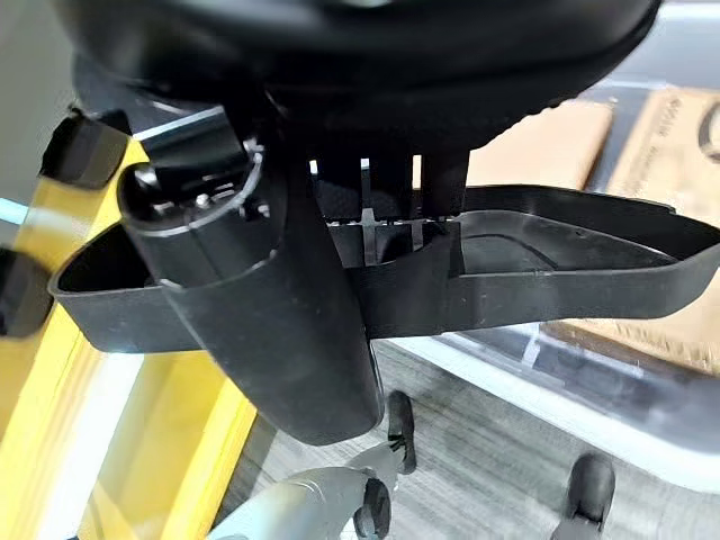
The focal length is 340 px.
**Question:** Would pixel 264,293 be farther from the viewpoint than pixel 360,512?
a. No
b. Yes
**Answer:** a. No

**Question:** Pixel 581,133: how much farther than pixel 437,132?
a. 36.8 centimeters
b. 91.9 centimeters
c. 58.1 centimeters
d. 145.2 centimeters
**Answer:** a. 36.8 centimeters

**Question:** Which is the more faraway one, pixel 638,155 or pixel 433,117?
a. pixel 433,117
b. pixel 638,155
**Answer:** b. pixel 638,155

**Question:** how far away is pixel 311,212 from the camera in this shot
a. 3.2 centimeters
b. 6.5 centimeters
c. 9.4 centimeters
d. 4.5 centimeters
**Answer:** b. 6.5 centimeters

